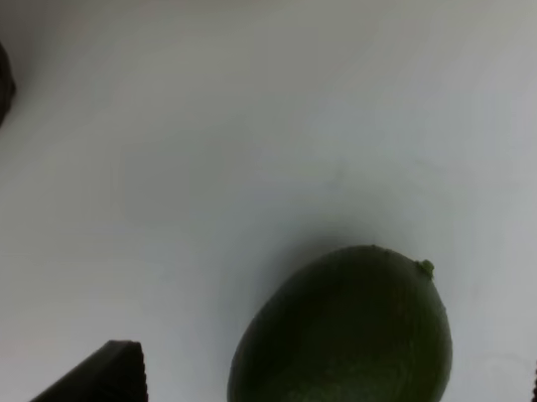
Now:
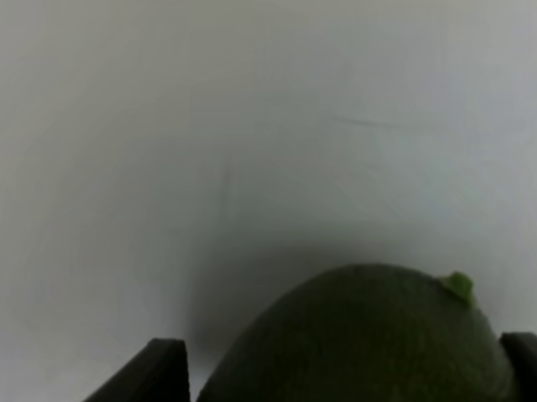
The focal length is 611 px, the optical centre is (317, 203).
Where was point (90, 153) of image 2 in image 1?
[254, 126]
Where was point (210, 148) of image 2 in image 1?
[327, 141]
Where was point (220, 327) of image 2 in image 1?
[301, 255]
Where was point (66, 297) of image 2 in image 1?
[211, 212]
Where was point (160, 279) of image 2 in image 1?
[273, 215]
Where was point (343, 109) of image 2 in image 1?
[412, 137]
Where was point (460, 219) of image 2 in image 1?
[465, 221]
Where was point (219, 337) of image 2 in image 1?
[299, 260]
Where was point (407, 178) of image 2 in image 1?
[440, 189]
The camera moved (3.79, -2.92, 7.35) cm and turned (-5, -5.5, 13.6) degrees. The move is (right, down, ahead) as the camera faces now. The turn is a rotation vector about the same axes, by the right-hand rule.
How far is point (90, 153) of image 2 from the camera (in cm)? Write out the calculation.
Match in image 1: (254, 126)
Lens distortion: small
Without the rotation = (254, 126) rotated by (5, 5.5, -13.6) degrees = (289, 83)
Shift in x = 289 - 90 = 199 px
Pixels from centre = 289 - 317 = -28 px
Depth = (focal length · move right - pixels from centre · move ahead) / shift = (611 · 3.79 - (-28) · 7.35) / 199 = (2315.69 - (-205.8)) / 199 = 2521.49 / 199 = 12.7 cm
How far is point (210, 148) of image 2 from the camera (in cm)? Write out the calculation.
Match in image 1: (327, 141)
Lens distortion: small
Without the rotation = (327, 141) rotated by (5, 5.5, -13.6) degrees = (364, 79)
Shift in x = 364 - 210 = 154 px
Pixels from centre = 364 - 317 = 47 px
Depth = (focal length · move right - pixels from centre · move ahead) / shift = (611 · 3.79 - 47 · 7.35) / 154 = (2315.69 - 345.45) / 154 = 1970.24 / 154 = 12.8 cm
